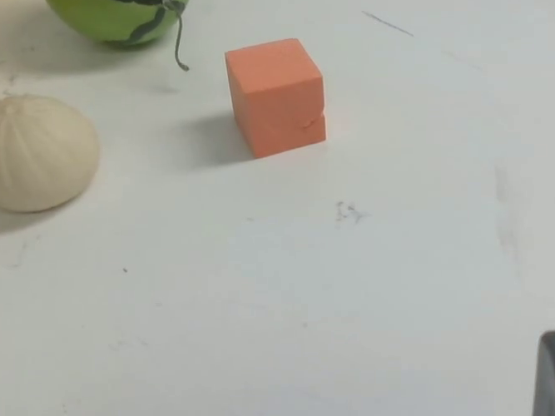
The depth gap between point 288,104 and the farther point 118,92 is 2.3 inches.
Point 173,52 and point 113,63 are 1.2 inches apart.
Weighing point 333,95 against point 205,260 for camera distance, the nearer is point 205,260.
Of point 387,155 and point 173,52, the more distant from the viewpoint is point 173,52.
Looking through the camera, point 113,63 is about 15.9 inches away.
